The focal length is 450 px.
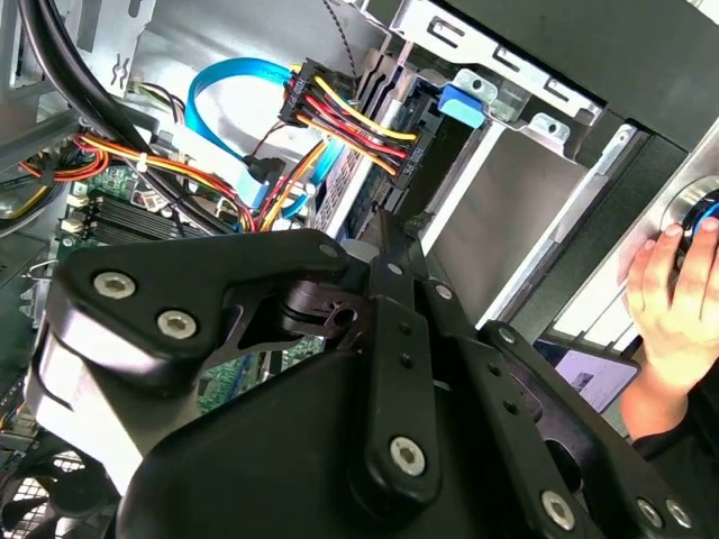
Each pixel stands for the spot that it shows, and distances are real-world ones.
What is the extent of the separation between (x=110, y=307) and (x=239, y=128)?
27.1 centimetres

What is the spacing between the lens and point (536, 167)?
23.7 cm

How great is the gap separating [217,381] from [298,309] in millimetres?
330

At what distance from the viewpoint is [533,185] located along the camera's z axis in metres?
0.236

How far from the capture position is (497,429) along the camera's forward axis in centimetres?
7.6

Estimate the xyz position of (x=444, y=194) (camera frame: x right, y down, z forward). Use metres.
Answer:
(0.036, -0.030, 0.187)

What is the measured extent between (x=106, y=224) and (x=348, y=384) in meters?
0.297

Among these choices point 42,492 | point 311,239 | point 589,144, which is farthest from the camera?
point 42,492

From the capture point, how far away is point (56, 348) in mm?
69

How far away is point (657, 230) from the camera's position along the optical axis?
39.0 cm

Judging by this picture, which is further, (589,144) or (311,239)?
(589,144)

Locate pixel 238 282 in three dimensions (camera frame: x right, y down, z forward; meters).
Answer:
(-0.023, 0.003, 0.087)

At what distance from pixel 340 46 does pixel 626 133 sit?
0.195 m

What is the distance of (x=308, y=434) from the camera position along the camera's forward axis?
2.69 inches

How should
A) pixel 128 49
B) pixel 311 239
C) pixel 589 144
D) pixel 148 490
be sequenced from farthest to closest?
pixel 128 49 → pixel 589 144 → pixel 311 239 → pixel 148 490

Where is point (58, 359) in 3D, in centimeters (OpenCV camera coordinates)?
(-4.8, 1.5, 7.0)

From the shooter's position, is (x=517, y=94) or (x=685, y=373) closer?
(x=517, y=94)

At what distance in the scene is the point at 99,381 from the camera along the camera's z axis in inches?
2.63

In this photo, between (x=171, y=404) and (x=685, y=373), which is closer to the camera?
(x=171, y=404)

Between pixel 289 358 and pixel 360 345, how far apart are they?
31.7cm

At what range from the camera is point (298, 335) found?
0.110 m

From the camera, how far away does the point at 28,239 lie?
325 mm

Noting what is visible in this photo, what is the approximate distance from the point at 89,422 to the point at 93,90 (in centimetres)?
17.3
